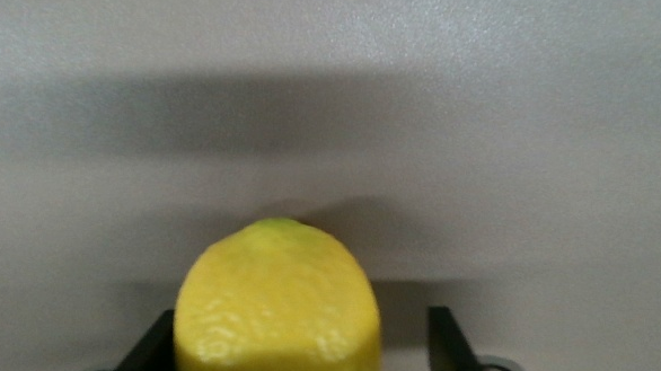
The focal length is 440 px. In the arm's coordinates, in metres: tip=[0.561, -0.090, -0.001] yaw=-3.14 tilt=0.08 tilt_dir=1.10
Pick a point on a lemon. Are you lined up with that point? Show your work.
Lemon: pixel (279, 320)
Going straight down, the gripper lands at: (309, 317)
Gap right in the image ≈ -0.004 m
Gap up in the image ≈ 0.026 m
Image right, in the arm's axes = (cos(yaw), sin(yaw)) = (cos(-3.14), sin(-3.14)) = (-1.000, -0.002)
Image up, in the arm's axes = (-sin(yaw), cos(yaw)) = (0.002, -1.000)
Move = gap right * image right + gap up * image up = -0.004 * (-1.000, -0.002) + 0.026 * (0.002, -1.000) = (0.004, -0.026) m
Goal = tip + move = (0.561, -0.090) + (0.004, -0.026) = (0.565, -0.116) m
Distance to move = sqrt(0.004^2 + (-0.026)^2) = 0.026 m
Lined up (within 0.02 m)? 0.026 >= 0.02, so no
